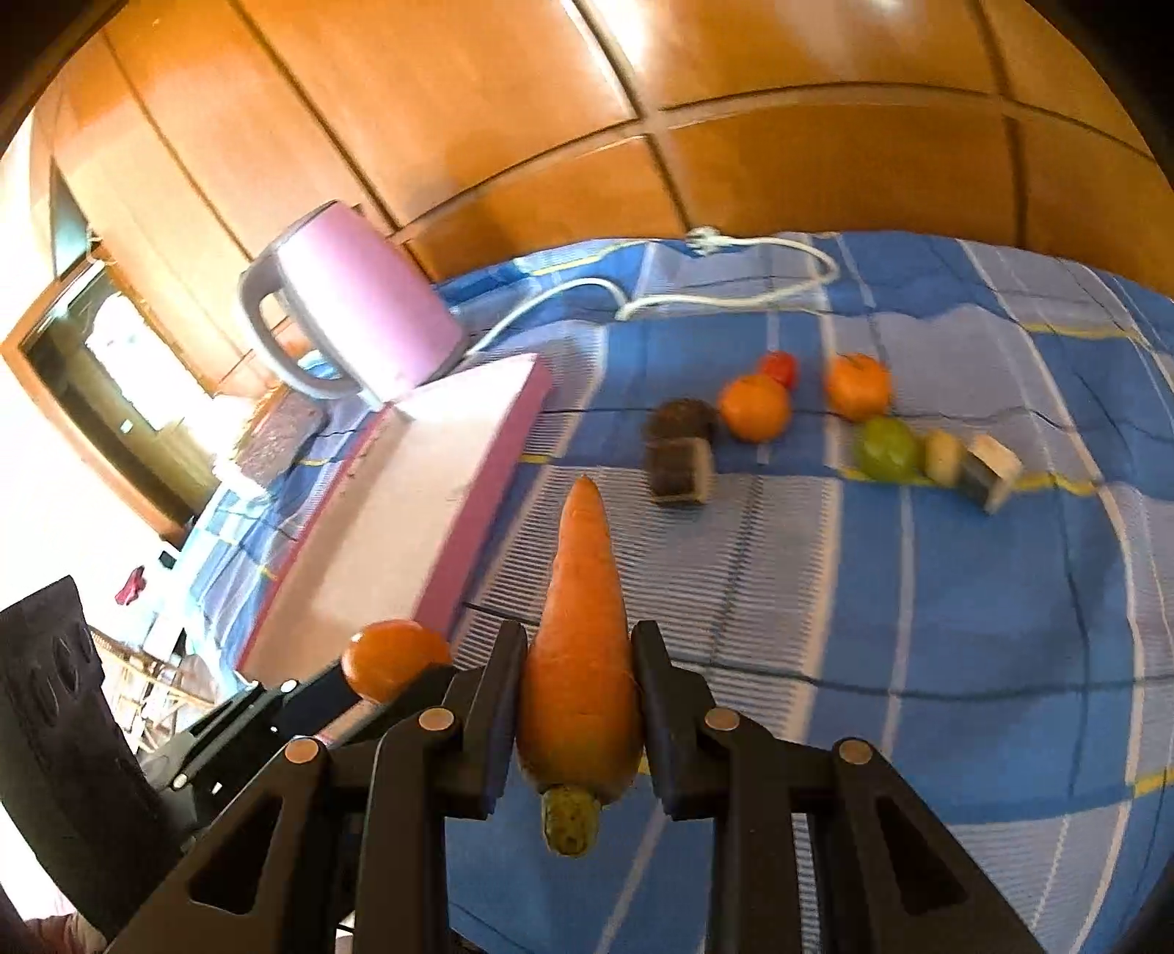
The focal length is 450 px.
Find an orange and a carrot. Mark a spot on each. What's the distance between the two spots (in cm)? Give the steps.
Orange: pixel (393, 657), depth ≈ 13.3 cm
Carrot: pixel (584, 646), depth ≈ 10.2 cm
Difference across the image ≈ 6.4 cm
Depth difference = 13.3 - 10.2 = 3.1 cm
Straight-line distance = √(difference across the image² + depth difference²) = √(6.4² + 3.1²) = 7.1 cm
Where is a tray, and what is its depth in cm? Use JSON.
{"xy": [412, 507], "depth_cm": 32.8}
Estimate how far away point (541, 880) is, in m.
0.136
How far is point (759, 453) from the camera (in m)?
0.230
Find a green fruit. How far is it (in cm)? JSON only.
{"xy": [888, 448], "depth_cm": 17.1}
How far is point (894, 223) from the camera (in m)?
0.300
